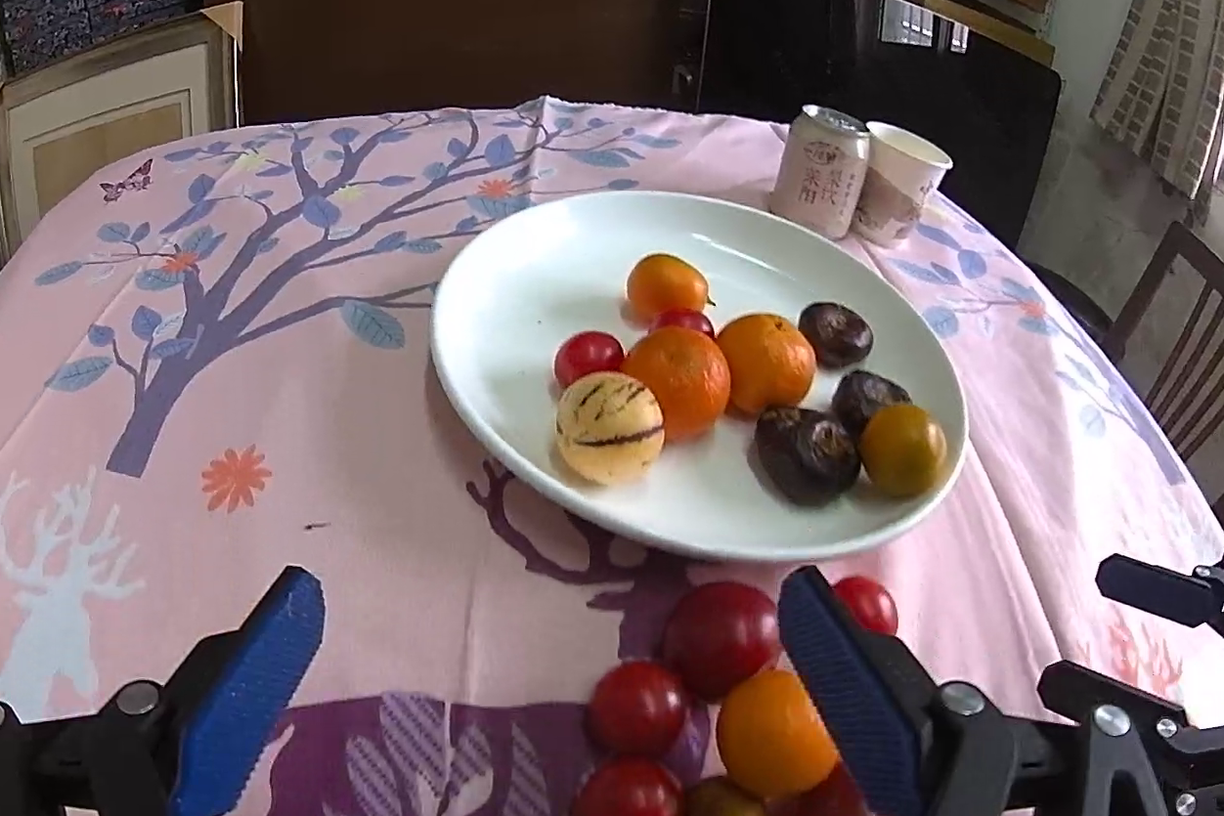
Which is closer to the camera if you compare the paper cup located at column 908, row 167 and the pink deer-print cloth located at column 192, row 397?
The pink deer-print cloth, I think.
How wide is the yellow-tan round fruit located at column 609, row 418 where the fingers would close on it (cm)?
3.8 cm wide.
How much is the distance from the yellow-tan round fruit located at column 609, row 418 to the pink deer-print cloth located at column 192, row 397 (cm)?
I get 19.8 cm.
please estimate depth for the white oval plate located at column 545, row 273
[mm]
Its depth is about 315 mm.
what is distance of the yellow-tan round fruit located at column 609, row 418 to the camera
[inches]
Its depth is about 8.1 in.
